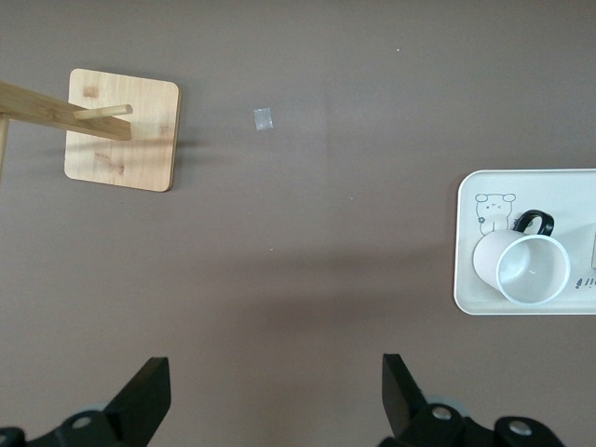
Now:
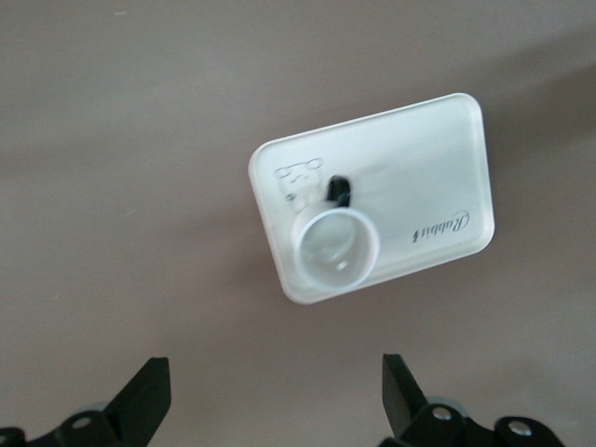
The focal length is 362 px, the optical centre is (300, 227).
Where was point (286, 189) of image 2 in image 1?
[480, 212]
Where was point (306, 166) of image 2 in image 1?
[502, 198]
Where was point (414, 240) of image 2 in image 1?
[577, 286]
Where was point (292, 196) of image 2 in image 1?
[483, 220]
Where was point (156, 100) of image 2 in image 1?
[402, 116]
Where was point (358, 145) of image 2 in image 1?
[552, 192]
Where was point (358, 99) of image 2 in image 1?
[563, 153]
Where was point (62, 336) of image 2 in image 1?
[261, 283]
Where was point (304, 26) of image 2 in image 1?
[534, 86]
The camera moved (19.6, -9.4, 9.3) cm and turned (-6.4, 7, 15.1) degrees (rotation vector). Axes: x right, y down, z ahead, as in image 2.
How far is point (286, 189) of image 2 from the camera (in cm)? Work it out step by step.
Same point in image 1: (480, 212)
Lens distortion: small
Without the rotation = (480, 212) rotated by (6.4, -7, -15.1) degrees = (416, 134)
Disparity in x = 416 - 286 = 130 px
Pixels from centre = 416 - 300 = 116 px
Depth = (focal length × move right - pixels from centre × move ahead) / disparity = (362 × 19.6 - 116 × 9.3) / 130 = (7095.2 - 1078.8) / 130 = 6016.4 / 130 = 46.3 cm
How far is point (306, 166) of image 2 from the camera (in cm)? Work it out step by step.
Same point in image 1: (502, 198)
Lens distortion: small
Without the rotation = (502, 198) rotated by (6.4, -7, -15.1) degrees = (433, 115)
Disparity in x = 433 - 306 = 127 px
Pixels from centre = 433 - 300 = 133 px
Depth = (focal length × move right - pixels from centre × move ahead) / disparity = (362 × 19.6 - 133 × 9.3) / 127 = (7095.2 - 1236.9) / 127 = 5858.3 / 127 = 46.1 cm
